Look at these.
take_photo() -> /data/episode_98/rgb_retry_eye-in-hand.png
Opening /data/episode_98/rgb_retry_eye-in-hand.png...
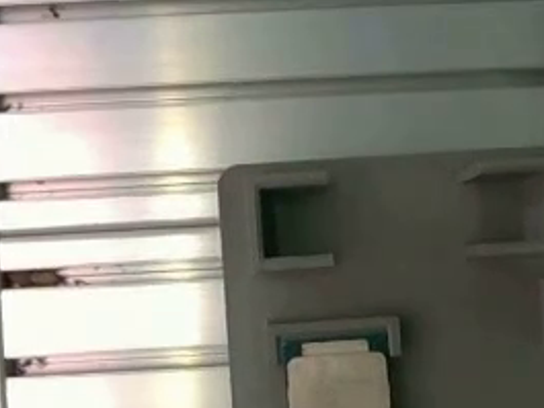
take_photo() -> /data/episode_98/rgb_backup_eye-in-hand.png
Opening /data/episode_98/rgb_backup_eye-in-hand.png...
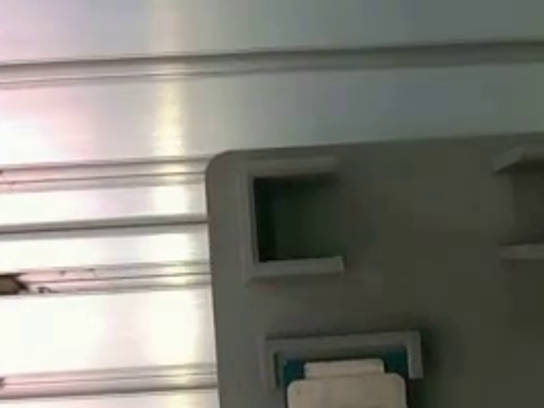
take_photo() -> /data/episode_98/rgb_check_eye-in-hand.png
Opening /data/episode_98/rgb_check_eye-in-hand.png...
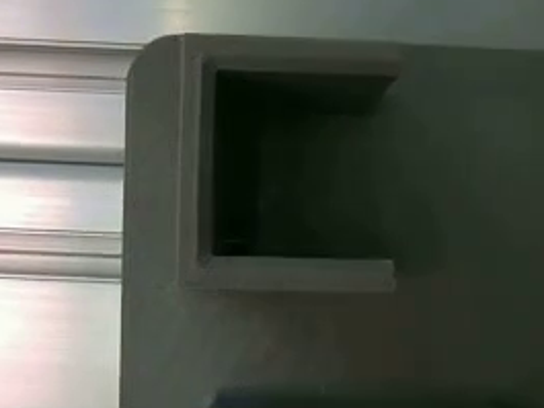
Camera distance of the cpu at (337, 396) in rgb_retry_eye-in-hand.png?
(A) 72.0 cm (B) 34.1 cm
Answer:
(B) 34.1 cm
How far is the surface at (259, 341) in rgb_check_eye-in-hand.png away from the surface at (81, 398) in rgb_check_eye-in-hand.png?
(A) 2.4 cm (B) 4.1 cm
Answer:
(B) 4.1 cm
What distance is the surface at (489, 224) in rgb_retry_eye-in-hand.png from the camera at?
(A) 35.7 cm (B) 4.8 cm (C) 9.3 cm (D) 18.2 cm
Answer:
(A) 35.7 cm
